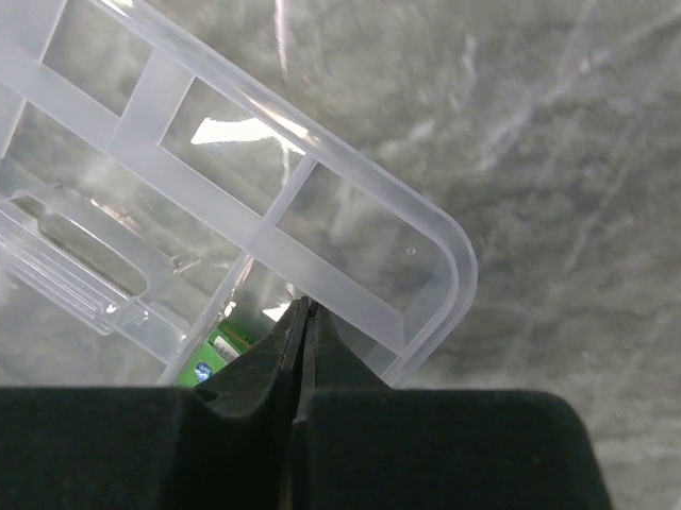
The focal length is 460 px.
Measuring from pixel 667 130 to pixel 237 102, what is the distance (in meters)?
0.121

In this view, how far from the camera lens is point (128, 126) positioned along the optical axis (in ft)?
0.471

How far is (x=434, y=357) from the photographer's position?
155 mm

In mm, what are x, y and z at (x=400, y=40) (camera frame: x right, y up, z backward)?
(17, 60, -130)

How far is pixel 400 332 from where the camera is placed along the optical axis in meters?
0.151

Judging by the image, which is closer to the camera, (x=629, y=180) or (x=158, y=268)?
(x=629, y=180)

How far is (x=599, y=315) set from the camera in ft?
0.474

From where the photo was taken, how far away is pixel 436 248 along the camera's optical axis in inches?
5.70

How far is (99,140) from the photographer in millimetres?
145

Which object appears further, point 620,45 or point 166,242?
point 166,242

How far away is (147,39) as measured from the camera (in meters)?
0.134

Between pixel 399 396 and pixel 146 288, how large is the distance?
145mm

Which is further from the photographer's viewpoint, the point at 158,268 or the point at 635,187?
the point at 158,268

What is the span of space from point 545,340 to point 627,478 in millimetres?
60

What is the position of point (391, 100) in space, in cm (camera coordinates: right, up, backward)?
(1.5, 4.5, -13.4)

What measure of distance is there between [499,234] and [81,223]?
13.9cm

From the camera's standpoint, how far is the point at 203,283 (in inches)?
6.18
